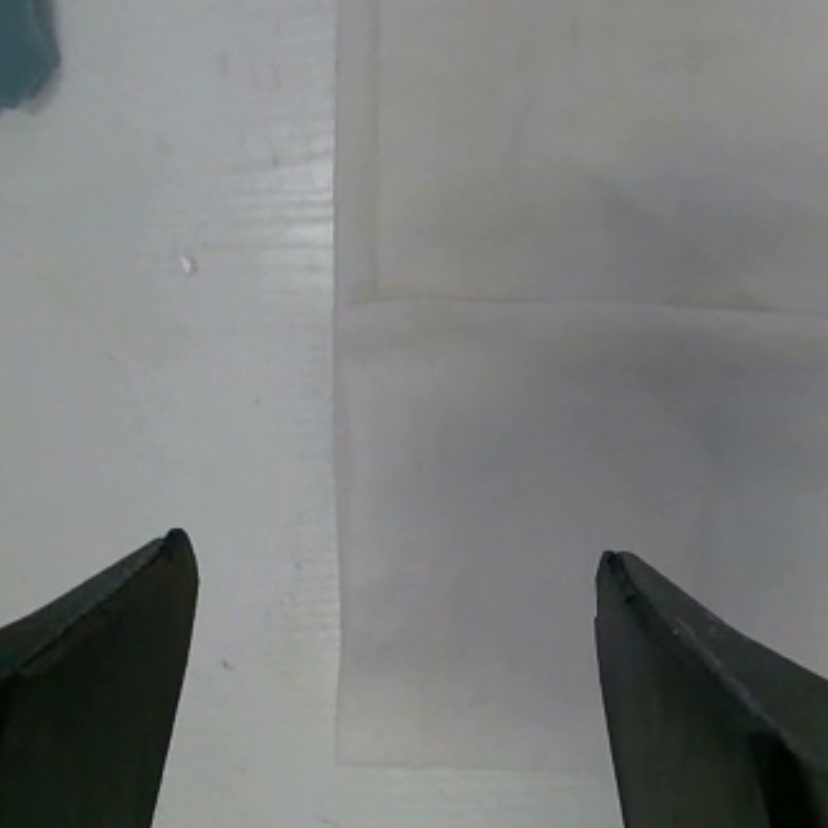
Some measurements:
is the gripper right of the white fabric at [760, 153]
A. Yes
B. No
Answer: B
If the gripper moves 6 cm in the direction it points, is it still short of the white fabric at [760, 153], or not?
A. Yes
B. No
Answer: A
